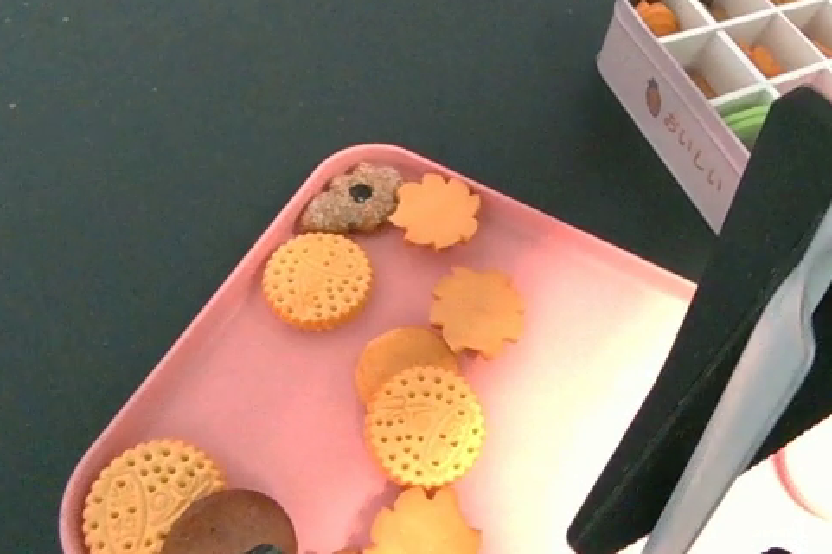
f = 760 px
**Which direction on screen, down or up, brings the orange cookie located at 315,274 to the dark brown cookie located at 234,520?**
down

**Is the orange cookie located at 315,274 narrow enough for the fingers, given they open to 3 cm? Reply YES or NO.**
NO

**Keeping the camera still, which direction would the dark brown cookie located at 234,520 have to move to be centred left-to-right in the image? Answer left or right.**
right

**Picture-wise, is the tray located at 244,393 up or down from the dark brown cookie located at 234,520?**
up

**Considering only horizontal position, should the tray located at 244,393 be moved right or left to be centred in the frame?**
right

